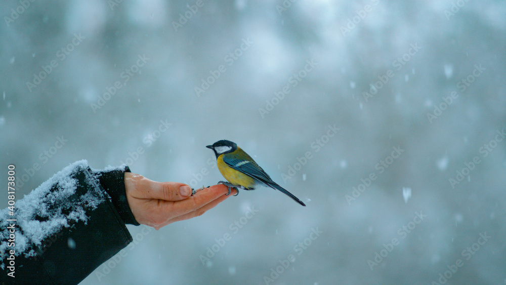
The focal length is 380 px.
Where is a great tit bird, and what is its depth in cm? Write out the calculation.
Position in the image: (242, 169)
Opposite edges: (206, 146), (304, 205)
Apparent size = √((304 − 206)² + (205 − 146)²) = 114 px
True size ≈ 14.0 cm
Depth = focal length × true size ÷ apparent size = 380 × 14.0 ÷ 114 = 46.7 cm
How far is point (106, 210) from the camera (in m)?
0.321
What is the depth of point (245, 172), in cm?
46.2
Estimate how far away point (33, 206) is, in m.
0.300
